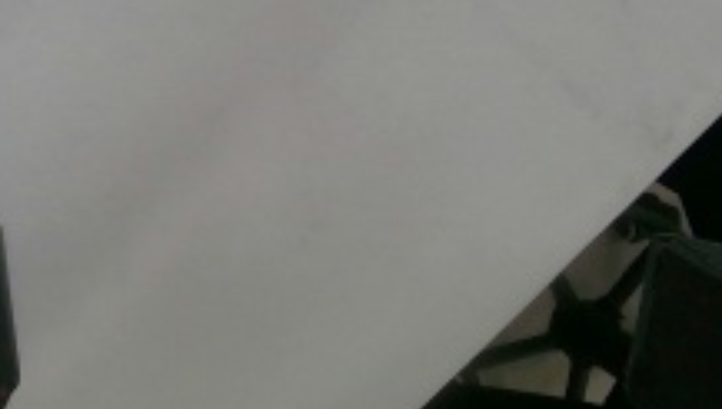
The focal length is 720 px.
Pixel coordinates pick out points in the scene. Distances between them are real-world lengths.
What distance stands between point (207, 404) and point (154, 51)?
142mm

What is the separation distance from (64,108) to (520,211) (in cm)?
18.5

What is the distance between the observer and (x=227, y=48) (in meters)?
0.272

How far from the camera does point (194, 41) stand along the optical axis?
10.58 inches

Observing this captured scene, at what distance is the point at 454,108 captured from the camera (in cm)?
29.6

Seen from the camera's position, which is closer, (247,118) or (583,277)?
(247,118)

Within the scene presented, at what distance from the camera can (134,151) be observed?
268 millimetres

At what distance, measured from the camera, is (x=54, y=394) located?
27.2cm

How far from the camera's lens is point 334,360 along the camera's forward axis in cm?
29.6

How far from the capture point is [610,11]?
1.008ft

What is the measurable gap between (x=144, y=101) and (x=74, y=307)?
0.280ft

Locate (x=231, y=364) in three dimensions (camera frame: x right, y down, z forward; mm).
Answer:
(-53, 65, 287)

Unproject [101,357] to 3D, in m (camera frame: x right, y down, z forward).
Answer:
(-0.103, 0.061, 0.275)

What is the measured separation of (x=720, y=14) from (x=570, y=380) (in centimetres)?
93.6

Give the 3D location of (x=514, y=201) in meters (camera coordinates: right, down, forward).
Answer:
(0.060, -0.001, 0.305)

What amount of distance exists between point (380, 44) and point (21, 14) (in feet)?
0.447

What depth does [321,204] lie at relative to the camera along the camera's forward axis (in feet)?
0.944

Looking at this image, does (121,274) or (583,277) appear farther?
(583,277)

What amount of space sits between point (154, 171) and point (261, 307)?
6.9cm

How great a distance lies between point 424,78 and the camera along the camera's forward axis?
0.958 feet
